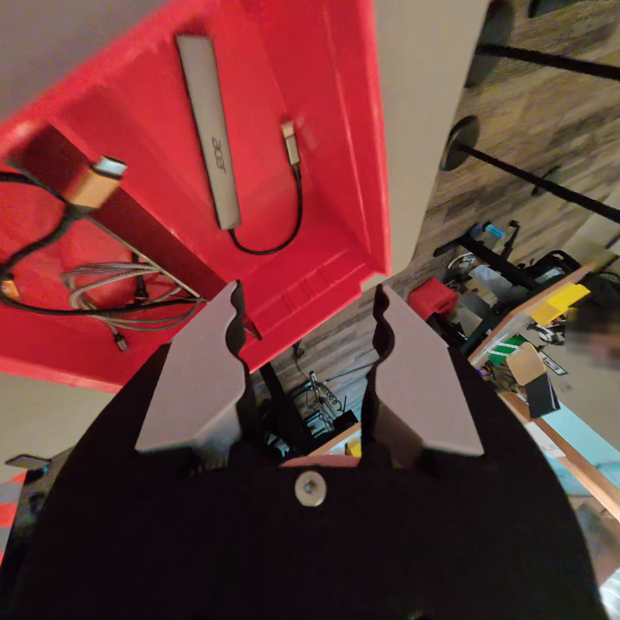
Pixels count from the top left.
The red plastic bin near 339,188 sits 219 mm from the camera.
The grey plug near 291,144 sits 216 mm from the camera.
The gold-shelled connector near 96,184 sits 98 mm from the camera.
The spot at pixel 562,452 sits 3086 mm from the camera.
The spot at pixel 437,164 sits 326 mm from the camera.
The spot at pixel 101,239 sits 202 mm from the camera.
